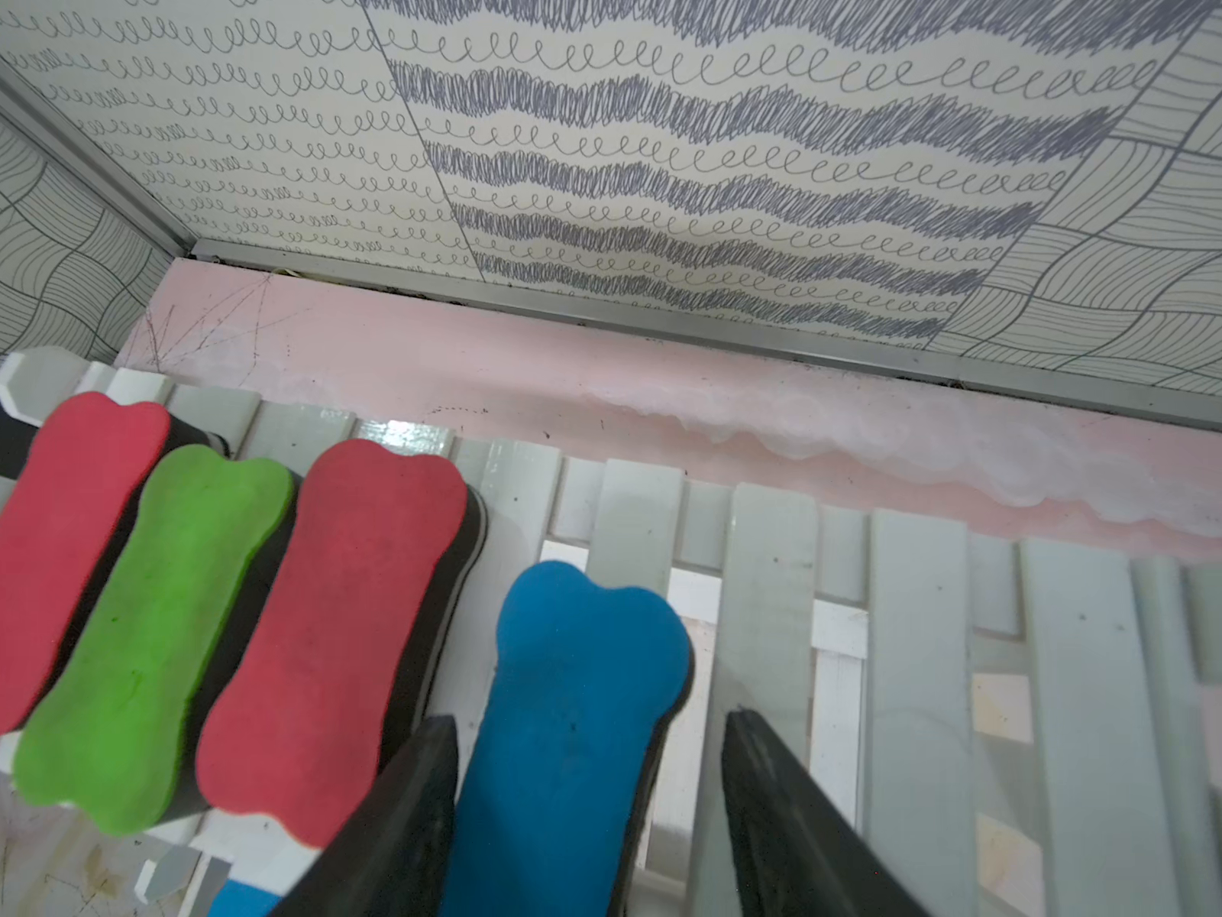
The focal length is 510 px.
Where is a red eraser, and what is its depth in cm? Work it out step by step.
Location: (295, 724)
Endpoints: (264, 606), (427, 673)
Size in the image = √((427 - 264)² + (673 - 606)²) = 176 px
Actual size ≈ 3.6 cm
Distance from the camera = focal length × actual size / size in the image = 510 × 3.6 / 176 = 10.4 cm
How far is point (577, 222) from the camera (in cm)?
41.7
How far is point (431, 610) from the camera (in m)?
0.108
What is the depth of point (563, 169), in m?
0.373
